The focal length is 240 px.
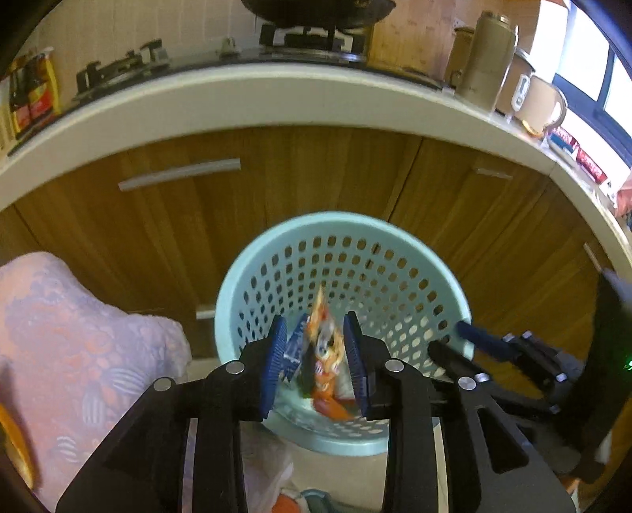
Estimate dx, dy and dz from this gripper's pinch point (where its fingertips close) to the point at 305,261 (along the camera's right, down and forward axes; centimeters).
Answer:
(-1.5, -3.4, 20.4)

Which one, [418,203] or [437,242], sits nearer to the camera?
[418,203]

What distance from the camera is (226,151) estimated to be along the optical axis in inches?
8.64

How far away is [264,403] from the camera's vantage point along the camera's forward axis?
2.69 inches

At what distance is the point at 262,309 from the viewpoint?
0.32 meters

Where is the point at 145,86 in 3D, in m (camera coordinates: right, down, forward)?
(-0.172, -0.176, 0.149)

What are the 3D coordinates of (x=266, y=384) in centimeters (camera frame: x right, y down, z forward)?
(-1.7, 4.3, 7.5)

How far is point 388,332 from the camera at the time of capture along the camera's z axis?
0.38 meters

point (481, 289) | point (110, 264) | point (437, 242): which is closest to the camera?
point (110, 264)

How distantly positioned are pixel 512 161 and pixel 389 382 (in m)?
0.50

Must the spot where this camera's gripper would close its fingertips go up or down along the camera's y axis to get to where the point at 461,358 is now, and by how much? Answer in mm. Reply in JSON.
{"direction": "down", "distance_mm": 30}

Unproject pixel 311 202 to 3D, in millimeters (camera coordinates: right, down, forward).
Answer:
(-6, -78, 315)

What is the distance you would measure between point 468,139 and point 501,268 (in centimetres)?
54.2

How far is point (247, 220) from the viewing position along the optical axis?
0.31 m

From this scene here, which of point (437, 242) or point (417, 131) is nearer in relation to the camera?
point (417, 131)

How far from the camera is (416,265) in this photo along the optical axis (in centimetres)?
29.8

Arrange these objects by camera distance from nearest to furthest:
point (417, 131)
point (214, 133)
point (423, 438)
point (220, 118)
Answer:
point (423, 438) < point (220, 118) < point (214, 133) < point (417, 131)

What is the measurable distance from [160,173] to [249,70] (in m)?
0.14

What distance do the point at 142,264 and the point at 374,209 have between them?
37.4 cm

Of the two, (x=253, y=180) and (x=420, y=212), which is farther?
(x=420, y=212)

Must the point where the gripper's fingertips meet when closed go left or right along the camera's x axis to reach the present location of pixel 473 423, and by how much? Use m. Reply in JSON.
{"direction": "right", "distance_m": 0.047}

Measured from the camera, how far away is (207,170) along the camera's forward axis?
0.22m

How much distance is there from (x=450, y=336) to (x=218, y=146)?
327mm

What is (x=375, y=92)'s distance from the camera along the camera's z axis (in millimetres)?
191

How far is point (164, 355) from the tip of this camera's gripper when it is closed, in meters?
0.17

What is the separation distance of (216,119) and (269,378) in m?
0.21

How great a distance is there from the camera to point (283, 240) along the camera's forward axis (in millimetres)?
282
